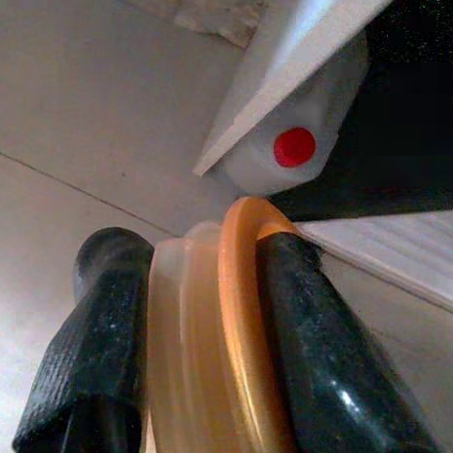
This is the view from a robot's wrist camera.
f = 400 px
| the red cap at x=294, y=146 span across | 2 inches |
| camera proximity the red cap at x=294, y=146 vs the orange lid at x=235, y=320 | the orange lid |
